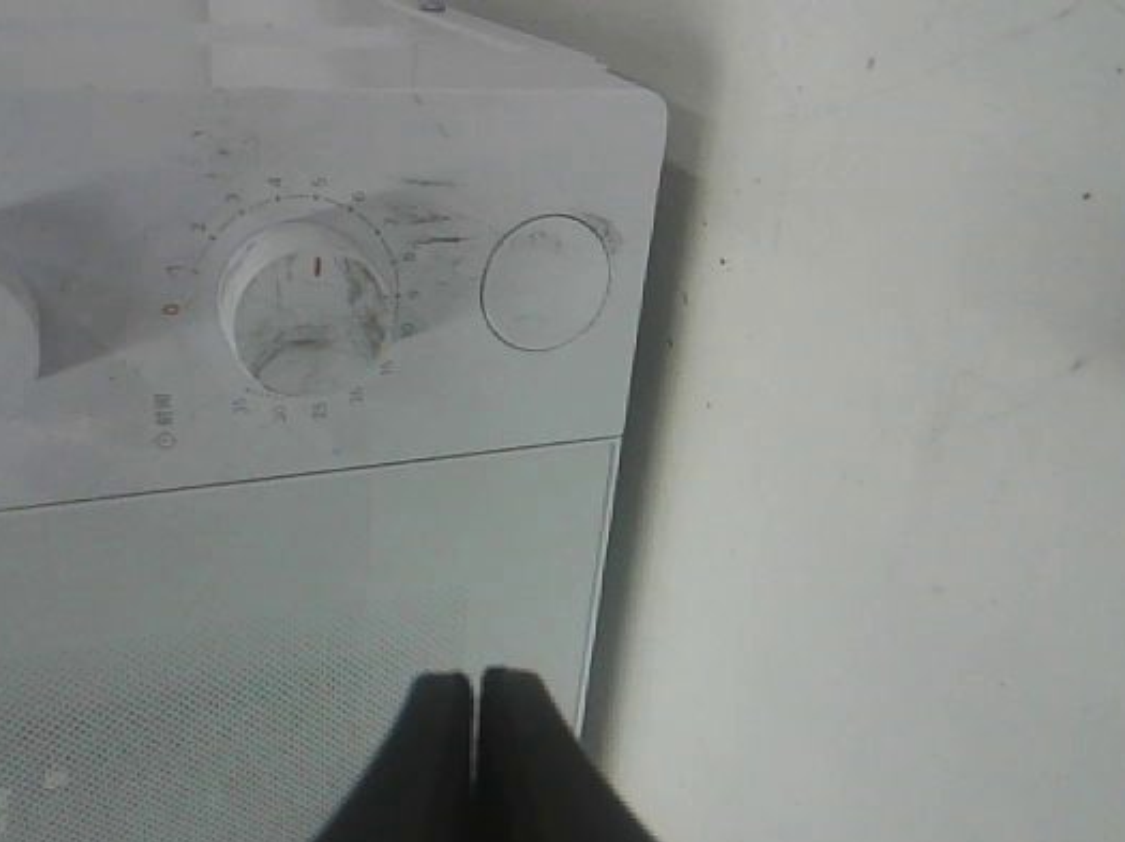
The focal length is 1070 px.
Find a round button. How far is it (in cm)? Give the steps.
Pixel: (547, 277)
Endpoints: (546, 217), (546, 350)
Size in pixels = 350 - 217 = 133 px
Real size: about 3.4 cm
Depth = focal length * real size / size in pixels = 1070 * 3.4 / 133 = 27.4 cm
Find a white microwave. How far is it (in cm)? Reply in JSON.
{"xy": [208, 333], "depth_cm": 24.4}
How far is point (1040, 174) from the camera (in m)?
0.185
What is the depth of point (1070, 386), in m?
0.184
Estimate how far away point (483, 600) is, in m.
0.313
